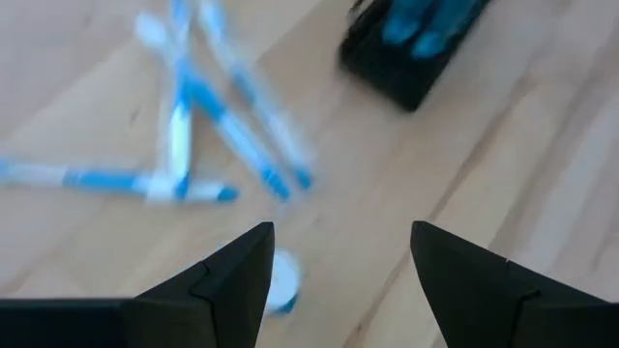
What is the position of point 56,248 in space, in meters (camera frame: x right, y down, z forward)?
(-0.171, 0.048, 0.207)

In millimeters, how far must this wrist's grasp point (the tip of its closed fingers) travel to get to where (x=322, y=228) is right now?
120

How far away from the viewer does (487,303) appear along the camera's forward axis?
0.216 ft

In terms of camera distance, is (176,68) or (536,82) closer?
(176,68)

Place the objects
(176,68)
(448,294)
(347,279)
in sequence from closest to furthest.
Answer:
1. (448,294)
2. (347,279)
3. (176,68)

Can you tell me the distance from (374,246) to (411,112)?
0.378 ft

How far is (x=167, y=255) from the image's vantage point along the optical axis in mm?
213

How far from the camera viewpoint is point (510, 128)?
0.865ft

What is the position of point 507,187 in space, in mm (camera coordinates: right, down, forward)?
(156, 8, 249)

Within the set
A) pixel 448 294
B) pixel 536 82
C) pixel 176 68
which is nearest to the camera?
pixel 448 294

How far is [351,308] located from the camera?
215 mm

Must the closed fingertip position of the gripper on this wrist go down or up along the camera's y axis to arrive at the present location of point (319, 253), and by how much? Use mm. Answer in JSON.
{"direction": "down", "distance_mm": 36}

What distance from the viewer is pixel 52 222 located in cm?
21.1

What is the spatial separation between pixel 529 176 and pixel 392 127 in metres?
0.12

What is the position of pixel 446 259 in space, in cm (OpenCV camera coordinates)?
(3.5, 2.2, 8.2)

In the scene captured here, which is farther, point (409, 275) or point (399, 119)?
point (399, 119)

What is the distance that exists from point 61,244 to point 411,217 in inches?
9.66

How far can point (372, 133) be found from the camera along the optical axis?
9.89 inches

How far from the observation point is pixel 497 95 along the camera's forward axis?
272 millimetres

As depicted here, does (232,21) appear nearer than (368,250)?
No

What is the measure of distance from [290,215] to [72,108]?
184 mm

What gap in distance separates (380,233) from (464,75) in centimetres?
16.2

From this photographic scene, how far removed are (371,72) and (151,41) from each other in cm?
18.3

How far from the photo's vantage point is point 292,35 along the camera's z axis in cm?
27.0

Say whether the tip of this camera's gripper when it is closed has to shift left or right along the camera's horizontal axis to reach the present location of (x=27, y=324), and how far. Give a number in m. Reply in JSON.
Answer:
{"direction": "left", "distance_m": 0.043}

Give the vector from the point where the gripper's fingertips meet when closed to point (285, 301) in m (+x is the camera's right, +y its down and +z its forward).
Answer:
(-0.028, 0.065, 0.101)

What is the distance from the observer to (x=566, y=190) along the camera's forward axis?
9.93 inches
